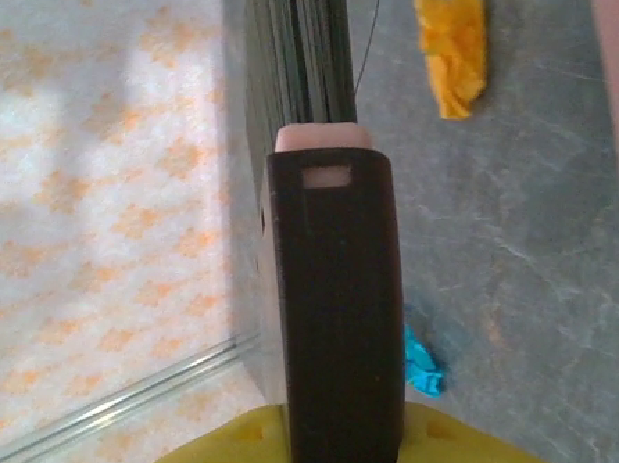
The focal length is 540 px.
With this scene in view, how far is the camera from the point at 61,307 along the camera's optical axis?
2.196ft

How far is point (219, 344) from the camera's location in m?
0.92

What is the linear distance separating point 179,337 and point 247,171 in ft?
1.32

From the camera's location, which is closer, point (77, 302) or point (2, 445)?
point (77, 302)

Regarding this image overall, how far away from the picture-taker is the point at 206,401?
888mm

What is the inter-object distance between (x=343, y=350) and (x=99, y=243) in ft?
2.01

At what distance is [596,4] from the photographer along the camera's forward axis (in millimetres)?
182

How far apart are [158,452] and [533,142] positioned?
30.63 inches

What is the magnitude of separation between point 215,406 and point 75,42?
23.97 inches

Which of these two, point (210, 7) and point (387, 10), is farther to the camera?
point (210, 7)

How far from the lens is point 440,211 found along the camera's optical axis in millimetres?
301

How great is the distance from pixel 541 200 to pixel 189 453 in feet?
0.68

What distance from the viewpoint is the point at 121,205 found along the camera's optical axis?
608mm

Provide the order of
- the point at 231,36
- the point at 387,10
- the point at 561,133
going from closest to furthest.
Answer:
the point at 561,133, the point at 387,10, the point at 231,36

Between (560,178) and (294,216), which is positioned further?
(560,178)

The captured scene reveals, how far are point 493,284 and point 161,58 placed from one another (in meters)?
0.38

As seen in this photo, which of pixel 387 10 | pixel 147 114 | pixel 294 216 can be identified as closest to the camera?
pixel 294 216

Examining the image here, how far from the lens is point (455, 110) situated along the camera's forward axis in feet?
0.81

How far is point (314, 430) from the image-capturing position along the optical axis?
2.61 inches

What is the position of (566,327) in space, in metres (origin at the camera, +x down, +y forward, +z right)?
(0.046, 0.249, 0.123)

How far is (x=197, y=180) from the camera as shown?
2.105 ft

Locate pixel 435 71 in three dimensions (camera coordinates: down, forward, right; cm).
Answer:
(-7.2, 23.8, 5.6)

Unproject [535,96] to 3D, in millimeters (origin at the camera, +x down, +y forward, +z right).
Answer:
(-57, 219, 94)
